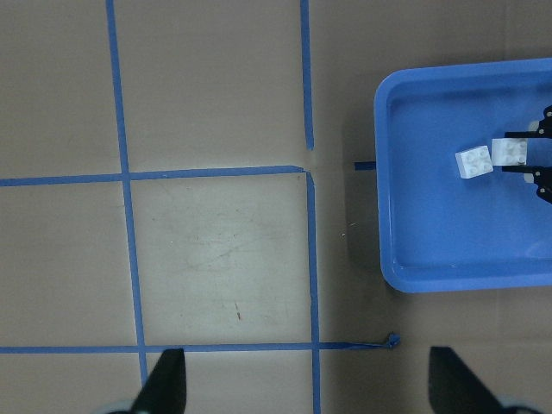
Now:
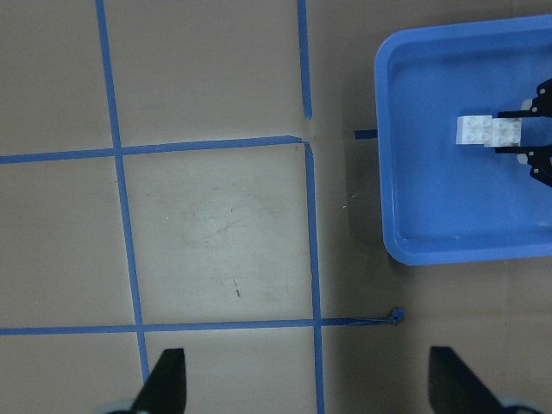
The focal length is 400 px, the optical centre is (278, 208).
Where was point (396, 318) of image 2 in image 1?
[392, 343]
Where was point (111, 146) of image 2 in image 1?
[119, 171]
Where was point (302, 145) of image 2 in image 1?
[303, 174]
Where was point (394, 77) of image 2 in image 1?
[393, 111]
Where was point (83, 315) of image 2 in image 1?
[86, 335]
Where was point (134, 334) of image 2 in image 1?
[136, 354]
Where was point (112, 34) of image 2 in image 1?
[123, 65]
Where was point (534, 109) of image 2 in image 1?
moved
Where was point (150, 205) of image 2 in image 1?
[155, 229]
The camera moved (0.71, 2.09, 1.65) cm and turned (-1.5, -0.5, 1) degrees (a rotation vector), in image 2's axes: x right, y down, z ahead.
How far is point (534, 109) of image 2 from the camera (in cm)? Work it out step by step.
Match in image 1: it moved, so can't triangulate
Depth by eye ~ 42.7 cm
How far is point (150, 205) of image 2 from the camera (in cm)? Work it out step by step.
Match in image 1: (155, 229)
Lens distortion: small
With the camera's turn undone = (155, 229) rotated by (1.5, 0.5, -1) degrees = (159, 221)
Parallax in y = 221 - 205 = 16 px
Pixels from centre = 221 - 208 = 13 px
Depth = (focal length * move down - pixels from centre * move ahead) / parallax = (400 * 2.09 - 13 * 1.65) / 16 = (836 - 21.45) / 16 = 814.55 / 16 = 50.9 cm
